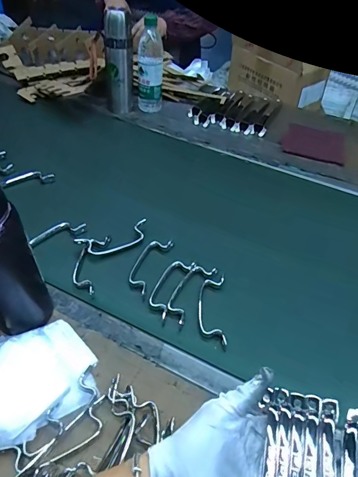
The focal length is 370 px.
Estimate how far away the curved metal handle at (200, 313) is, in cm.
55.6
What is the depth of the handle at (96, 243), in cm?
63.6
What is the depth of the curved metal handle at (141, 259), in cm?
61.2
